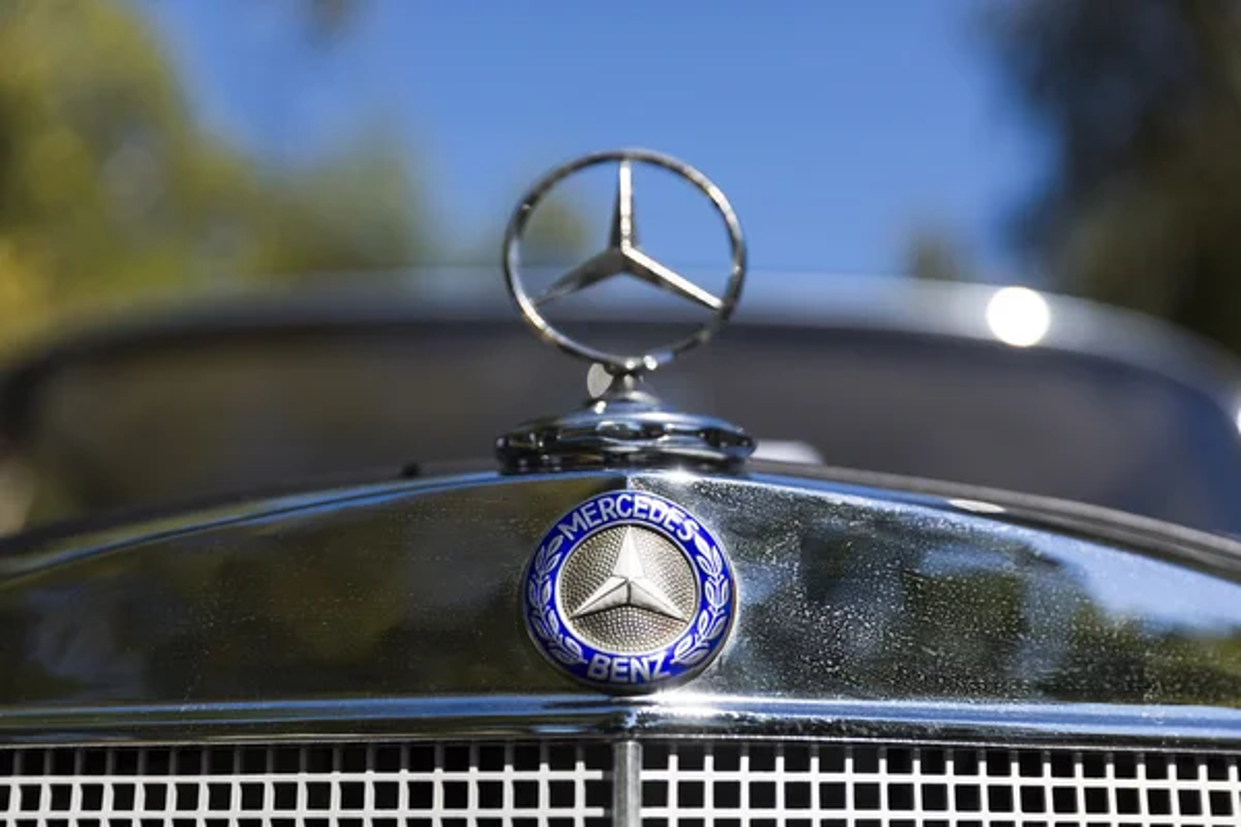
<question>Is the breadth of the blue and white badge @ (629,592) smaller than 130 mm? Yes or no?</question>
<answer>yes</answer>
<question>how long is the mercedes-benz hood ornament @ (625,397)
Reply in plain English.</question>
<answer>From one end to the other, the mercedes-benz hood ornament @ (625,397) is roughly 102 mm.</answer>
